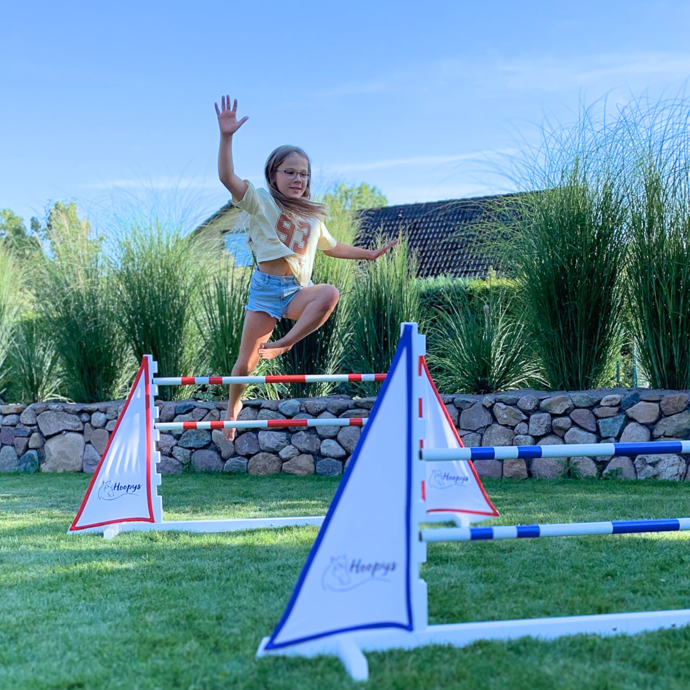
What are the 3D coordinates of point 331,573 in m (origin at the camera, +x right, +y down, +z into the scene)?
(-0.04, 0.62, 2.04)

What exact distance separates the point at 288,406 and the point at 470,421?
158 centimetres

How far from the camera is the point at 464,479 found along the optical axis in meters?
3.79

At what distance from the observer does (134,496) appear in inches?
155

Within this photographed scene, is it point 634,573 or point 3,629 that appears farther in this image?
point 634,573

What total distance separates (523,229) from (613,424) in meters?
1.76

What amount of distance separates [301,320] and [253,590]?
1779 mm

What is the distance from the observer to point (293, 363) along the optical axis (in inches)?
281

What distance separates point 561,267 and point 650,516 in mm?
2600

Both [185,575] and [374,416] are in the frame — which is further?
[185,575]

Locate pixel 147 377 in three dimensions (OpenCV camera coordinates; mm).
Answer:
(-1086, 181, 4137)

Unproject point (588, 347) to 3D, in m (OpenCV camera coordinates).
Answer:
(1.98, 0.02, 6.11)

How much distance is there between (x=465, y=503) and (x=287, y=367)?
11.9 ft

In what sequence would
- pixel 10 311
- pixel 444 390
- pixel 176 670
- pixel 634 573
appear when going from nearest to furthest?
pixel 176 670
pixel 634 573
pixel 444 390
pixel 10 311

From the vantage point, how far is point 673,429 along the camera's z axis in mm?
5508

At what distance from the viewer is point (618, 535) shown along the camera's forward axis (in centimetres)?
351

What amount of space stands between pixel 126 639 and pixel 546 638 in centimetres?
122

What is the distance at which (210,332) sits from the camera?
23.6 ft

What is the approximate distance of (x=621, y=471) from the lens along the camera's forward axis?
5602 millimetres

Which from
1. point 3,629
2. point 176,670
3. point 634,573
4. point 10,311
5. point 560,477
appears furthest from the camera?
point 10,311

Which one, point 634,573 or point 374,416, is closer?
point 374,416

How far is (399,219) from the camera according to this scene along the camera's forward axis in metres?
15.7

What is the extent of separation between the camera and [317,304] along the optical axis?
412 cm
